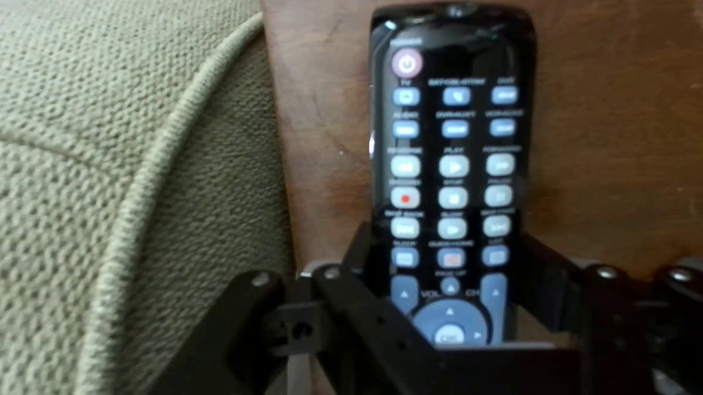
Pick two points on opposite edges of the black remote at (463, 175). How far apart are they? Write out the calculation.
Real size: about 4.7 cm
Opposite edges: (372, 175), (526, 175)
Apparent size = 526 - 372 = 154 px
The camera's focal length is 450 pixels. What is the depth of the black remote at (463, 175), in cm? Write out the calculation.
Distance = focal length * real size / apparent size = 450 * 4.7 / 154 = 13.7 cm
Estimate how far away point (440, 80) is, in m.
0.13
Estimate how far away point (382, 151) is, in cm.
13.6
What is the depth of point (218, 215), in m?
0.17
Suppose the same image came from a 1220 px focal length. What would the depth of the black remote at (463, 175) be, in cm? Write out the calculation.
Distance = focal length * real size / apparent size = 1220 * 4.7 / 154 = 37.2 cm
